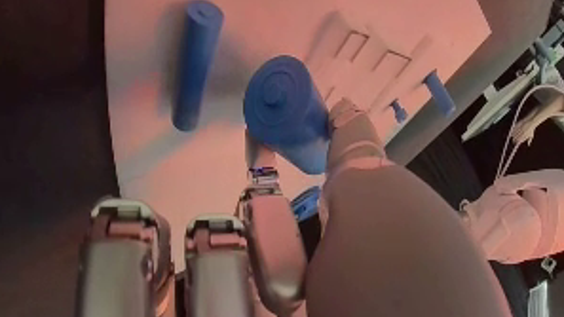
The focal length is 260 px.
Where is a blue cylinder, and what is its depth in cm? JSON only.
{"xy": [202, 18], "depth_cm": 7.7}
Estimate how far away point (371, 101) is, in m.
0.203
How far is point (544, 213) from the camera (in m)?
0.298
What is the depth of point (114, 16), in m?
0.064
